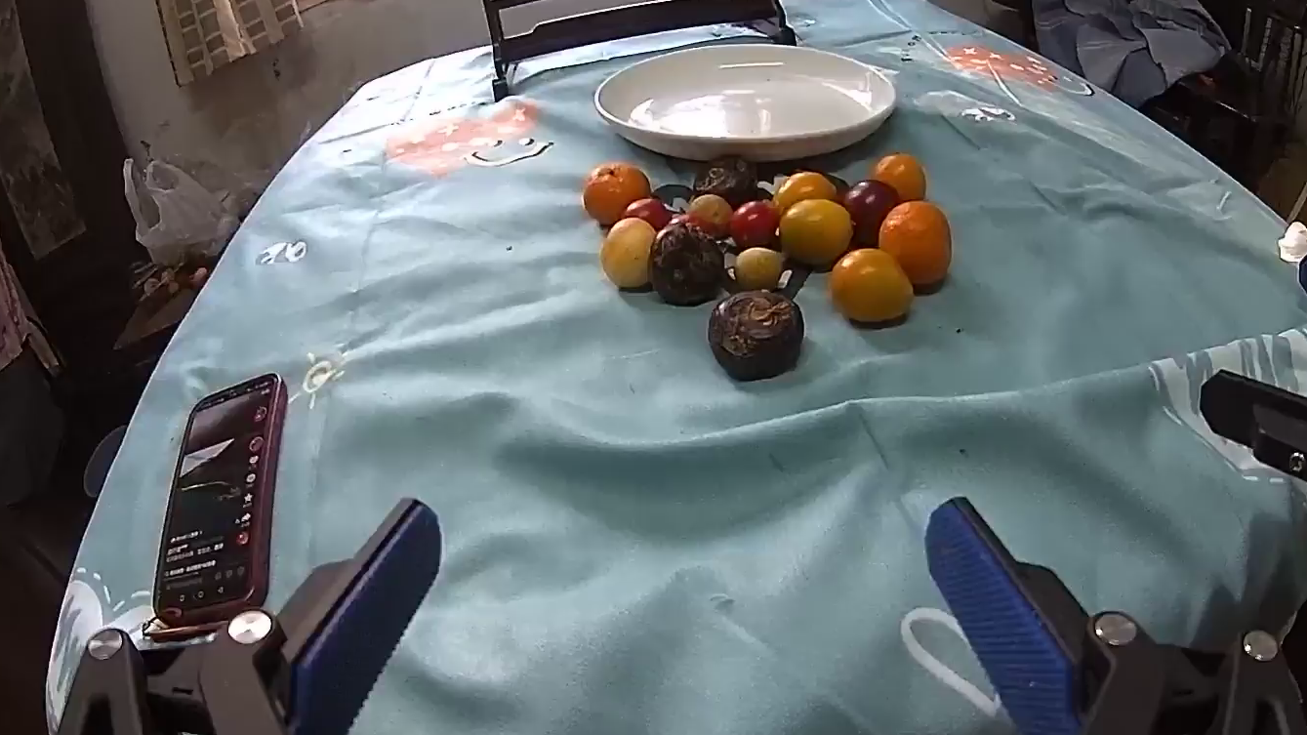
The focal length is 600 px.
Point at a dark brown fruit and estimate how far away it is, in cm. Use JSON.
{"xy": [755, 330], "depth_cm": 27.0}
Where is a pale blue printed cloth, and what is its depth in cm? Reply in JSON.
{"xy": [683, 651], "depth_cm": 17.1}
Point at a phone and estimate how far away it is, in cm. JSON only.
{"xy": [212, 567], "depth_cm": 20.4}
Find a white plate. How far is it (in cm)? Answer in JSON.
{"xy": [759, 101], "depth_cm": 52.1}
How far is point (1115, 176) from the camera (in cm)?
36.7
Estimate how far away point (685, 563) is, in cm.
20.3
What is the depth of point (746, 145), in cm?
39.4
